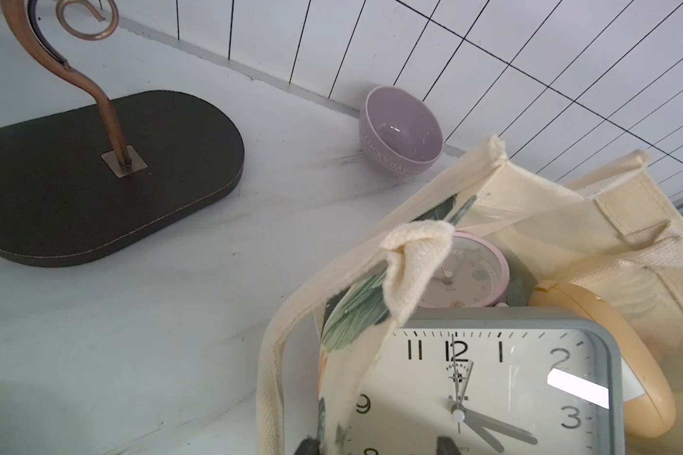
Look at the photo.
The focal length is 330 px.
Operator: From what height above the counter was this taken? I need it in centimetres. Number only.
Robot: 31.4
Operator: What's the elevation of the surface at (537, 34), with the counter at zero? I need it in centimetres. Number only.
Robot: 17.1
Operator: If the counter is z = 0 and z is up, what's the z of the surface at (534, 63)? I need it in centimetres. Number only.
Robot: 14.3
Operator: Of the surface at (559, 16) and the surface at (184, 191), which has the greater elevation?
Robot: surface at (559, 16)
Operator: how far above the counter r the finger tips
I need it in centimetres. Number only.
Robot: 21.7
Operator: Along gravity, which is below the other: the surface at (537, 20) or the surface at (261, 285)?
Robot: surface at (261, 285)
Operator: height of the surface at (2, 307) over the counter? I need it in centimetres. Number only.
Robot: 0.0
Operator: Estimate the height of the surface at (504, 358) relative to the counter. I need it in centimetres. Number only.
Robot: 18.9
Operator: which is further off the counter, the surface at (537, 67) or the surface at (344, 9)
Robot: surface at (537, 67)
